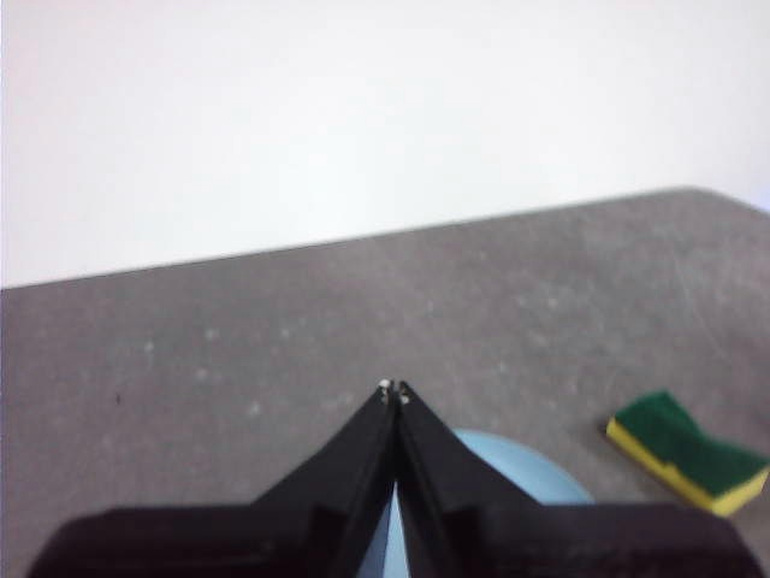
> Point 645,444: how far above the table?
It's 24 mm up.
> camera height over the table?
It's 353 mm up.
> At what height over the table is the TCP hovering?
The drop is 264 mm.
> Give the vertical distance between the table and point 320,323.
Its height is 0 mm.
